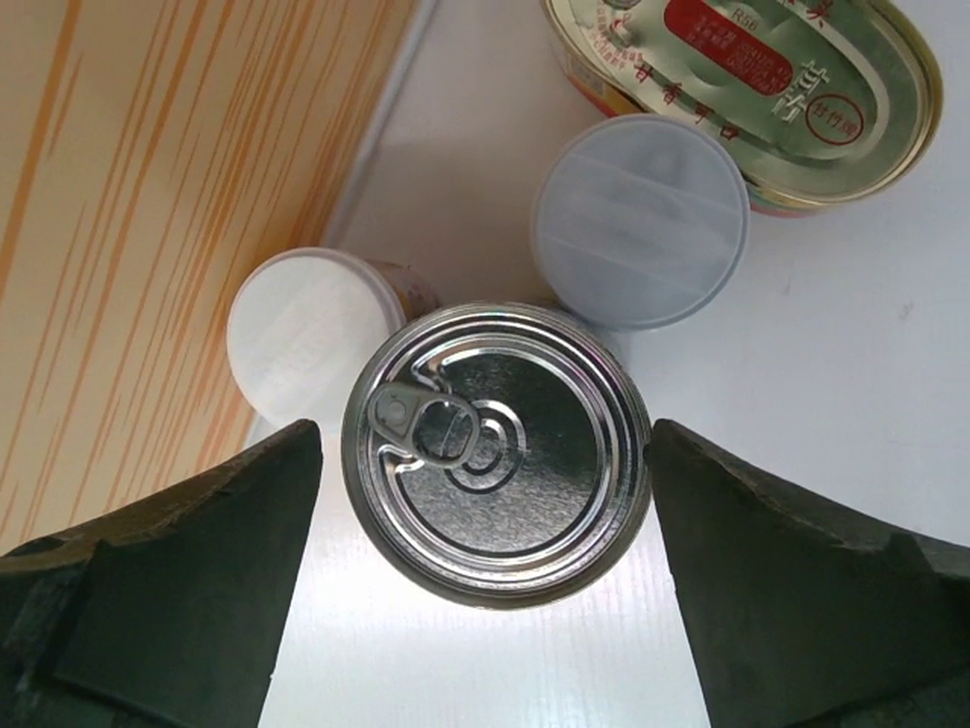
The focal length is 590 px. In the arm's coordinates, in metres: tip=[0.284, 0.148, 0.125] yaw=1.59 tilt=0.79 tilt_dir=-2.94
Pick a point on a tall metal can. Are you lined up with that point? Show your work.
Tall metal can: pixel (497, 446)
Spot straight below the gripper: (492, 418)
Offset right in the image ≈ 0.002 m
Offset up in the image ≈ -0.007 m
Image right, in the arm's axes = (cos(yaw), sin(yaw)) = (cos(1.59), sin(1.59)) = (-0.019, 1.000)
Image up, in the arm's axes = (-sin(yaw), cos(yaw)) = (-1.000, -0.019)
Move = offset right × image right + offset up × image up = 0.002 × (-0.019, 1.000) + (-0.007) × (-1.000, -0.019) = (0.007, 0.002) m
Target = tip + move = (0.284, 0.148) + (0.007, 0.002) = (0.291, 0.150) m
Distance to move = √(0.007² + 0.002²) = 0.007 m
Lined up (within 0.02 m)? 0.007 < 0.02, so yes
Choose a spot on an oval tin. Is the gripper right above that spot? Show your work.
Oval tin: pixel (744, 76)
Spot straight below the gripper: (492, 418)
Offset right in the image ≈ 0.076 m
Offset up in the image ≈ 0.109 m
Image right, in the arm's axes = (cos(yaw), sin(yaw)) = (cos(1.59), sin(1.59)) = (-0.019, 1.000)
Image up, in the arm's axes = (-sin(yaw), cos(yaw)) = (-1.000, -0.019)
Move = offset right × image right + offset up × image up = 0.076 × (-0.019, 1.000) + 0.109 × (-1.000, -0.019) = (-0.110, 0.074) m
Target = tip + move = (0.284, 0.148) + (-0.110, 0.074) = (0.174, 0.222) m
Distance to move = √((-0.110)² + 0.074²) = 0.133 m
Lined up (within 0.02 m)? 0.133 ≥ 0.02, so no
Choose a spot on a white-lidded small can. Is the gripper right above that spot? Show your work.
White-lidded small can: pixel (303, 342)
Spot straight below the gripper: (492, 418)
Offset right in the image ≈ -0.072 m
Offset up in the image ≈ 0.017 m
Image right, in the arm's axes = (cos(yaw), sin(yaw)) = (cos(1.59), sin(1.59)) = (-0.019, 1.000)
Image up, in the arm's axes = (-sin(yaw), cos(yaw)) = (-1.000, -0.019)
Move = offset right × image right + offset up × image up = -0.072 × (-0.019, 1.000) + 0.017 × (-1.000, -0.019) = (-0.016, -0.072) m
Target = tip + move = (0.284, 0.148) + (-0.016, -0.072) = (0.268, 0.076) m
Distance to move = √((-0.016)² + (-0.072)²) = 0.074 m
Lined up (within 0.02 m)? 0.074 ≥ 0.02, so no
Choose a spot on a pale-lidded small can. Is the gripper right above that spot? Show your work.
Pale-lidded small can: pixel (640, 222)
Spot straight below the gripper: (492, 418)
Offset right in the image ≈ 0.040 m
Offset up in the image ≈ 0.056 m
Image right, in the arm's axes = (cos(yaw), sin(yaw)) = (cos(1.59), sin(1.59)) = (-0.019, 1.000)
Image up, in the arm's axes = (-sin(yaw), cos(yaw)) = (-1.000, -0.019)
Move = offset right × image right + offset up × image up = 0.040 × (-0.019, 1.000) + 0.056 × (-1.000, -0.019) = (-0.057, 0.039) m
Target = tip + move = (0.284, 0.148) + (-0.057, 0.039) = (0.227, 0.187) m
Distance to move = √((-0.057)² + 0.039²) = 0.069 m
Lined up (within 0.02 m)? 0.069 ≥ 0.02, so no
